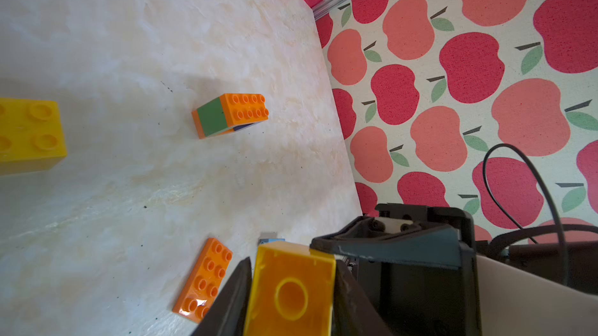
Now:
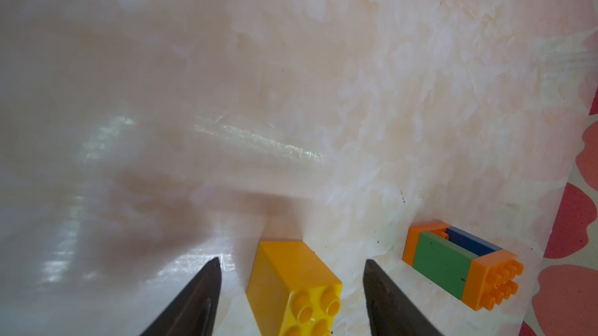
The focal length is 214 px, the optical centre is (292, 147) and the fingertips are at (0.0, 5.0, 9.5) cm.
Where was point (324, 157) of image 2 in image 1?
[27, 43]
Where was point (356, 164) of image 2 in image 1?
[83, 54]
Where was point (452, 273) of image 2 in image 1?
[217, 115]
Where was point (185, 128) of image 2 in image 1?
out of view
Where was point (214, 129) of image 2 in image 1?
out of view
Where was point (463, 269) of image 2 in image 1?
[219, 106]
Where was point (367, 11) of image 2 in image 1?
out of view
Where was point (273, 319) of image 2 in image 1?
out of view
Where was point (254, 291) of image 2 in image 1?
out of view
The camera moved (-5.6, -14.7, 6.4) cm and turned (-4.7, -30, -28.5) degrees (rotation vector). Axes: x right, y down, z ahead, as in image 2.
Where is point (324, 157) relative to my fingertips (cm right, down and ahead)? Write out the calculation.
Match in image 1: (27, 43)
Lens distortion: small
With the camera's turn undone = (27, 43) rotated by (4.7, 30, 28.5) degrees = (257, -8)
Shift in y = -8 − 157 = -165 px
Pixels from centre = -8 − 147 = -155 px
Depth = (focal length × move down − pixels from centre × move ahead) ÷ shift = (214 × (-14.7) − (-155) × 6.4) ÷ (-165) = (-3145.8 − (-992)) ÷ (-165) = -2153.8 ÷ (-165) = 13.1 cm
Right of the camera = (x − centre x) × depth ÷ focal length = (324 − 292) × 13.1 ÷ 214 = 2.0 cm
Down from the camera = (y − centre y) × depth ÷ focal length = (157 − 147) × 13.1 ÷ 214 = 0.6 cm
From the fingertips = (right, down, depth) − fingertips = (2.0, 0.6, 13.1) − (0.0, 5.0, 9.5) = (2.0, -4.4, 3.6) cm
Is that point where the fingertips would close? no
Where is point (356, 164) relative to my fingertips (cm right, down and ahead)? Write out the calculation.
Match in image 1: (83, 54)
Lens distortion: small
With the camera's turn undone = (83, 54) rotated by (4.7, 30, 28.5) degrees = (284, 8)
Shift in y = 8 − 164 = -156 px
Pixels from centre = 8 − 147 = -139 px
Depth = (focal length × move down − pixels from centre × move ahead) ÷ shift = (214 × (-14.7) − (-139) × 6.4) ÷ (-156) = (-3145.8 − (-889.6)) ÷ (-156) = -2256.2 ÷ (-156) = 14.5 cm
Right of the camera = (x − centre x) × depth ÷ focal length = (356 − 292) × 14.5 ÷ 214 = 4.3 cm
Down from the camera = (y − centre y) × depth ÷ focal length = (164 − 147) × 14.5 ÷ 214 = 1.2 cm
From the fingertips = (right, down, depth) − fingertips = (4.3, 1.2, 14.5) − (0.0, 5.0, 9.5) = (4.3, -3.8, 5.0) cm
Is that point where the fingertips would close? no
